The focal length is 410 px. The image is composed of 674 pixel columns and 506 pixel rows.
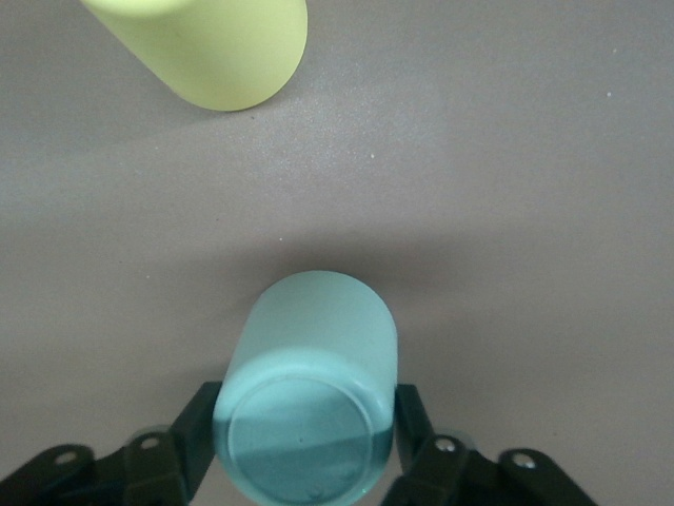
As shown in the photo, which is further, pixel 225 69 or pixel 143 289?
pixel 143 289

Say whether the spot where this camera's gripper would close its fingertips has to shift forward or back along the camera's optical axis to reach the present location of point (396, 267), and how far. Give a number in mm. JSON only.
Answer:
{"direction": "forward", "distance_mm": 32}

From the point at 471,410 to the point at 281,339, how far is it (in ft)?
0.403

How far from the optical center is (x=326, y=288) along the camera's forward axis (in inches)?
6.90

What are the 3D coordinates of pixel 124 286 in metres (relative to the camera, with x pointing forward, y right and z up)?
(0.201, -0.106, -0.016)

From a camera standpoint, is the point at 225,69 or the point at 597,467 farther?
the point at 597,467

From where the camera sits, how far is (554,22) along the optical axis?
180mm

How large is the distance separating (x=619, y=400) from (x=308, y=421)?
0.558ft

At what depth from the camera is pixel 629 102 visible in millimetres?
183

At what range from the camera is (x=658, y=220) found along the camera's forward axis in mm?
189

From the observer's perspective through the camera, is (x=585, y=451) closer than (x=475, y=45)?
No

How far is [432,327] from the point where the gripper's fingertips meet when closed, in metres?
0.071

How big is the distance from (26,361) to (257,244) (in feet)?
0.445

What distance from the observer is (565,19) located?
179 mm

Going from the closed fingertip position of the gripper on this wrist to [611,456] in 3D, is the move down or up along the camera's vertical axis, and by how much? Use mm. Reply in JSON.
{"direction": "down", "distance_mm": 43}

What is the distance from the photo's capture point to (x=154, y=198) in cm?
19.5

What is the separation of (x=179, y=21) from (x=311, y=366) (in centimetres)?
10.6

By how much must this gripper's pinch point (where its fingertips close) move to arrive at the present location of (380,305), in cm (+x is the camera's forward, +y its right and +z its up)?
(2.6, 3.0, 3.6)

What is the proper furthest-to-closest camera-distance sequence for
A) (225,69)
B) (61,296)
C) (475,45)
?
(61,296), (475,45), (225,69)

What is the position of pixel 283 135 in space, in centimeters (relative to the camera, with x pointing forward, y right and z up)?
(18.9, -2.6, 5.5)

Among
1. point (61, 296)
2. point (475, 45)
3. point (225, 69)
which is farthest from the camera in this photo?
point (61, 296)

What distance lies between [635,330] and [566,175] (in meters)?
0.084

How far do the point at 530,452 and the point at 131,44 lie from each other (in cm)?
16.7

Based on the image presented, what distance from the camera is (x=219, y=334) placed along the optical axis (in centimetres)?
20.3

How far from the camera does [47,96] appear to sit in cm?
19.0

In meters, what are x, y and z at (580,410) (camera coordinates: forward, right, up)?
(0.202, 0.121, -0.078)

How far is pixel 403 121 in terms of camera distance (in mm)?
187
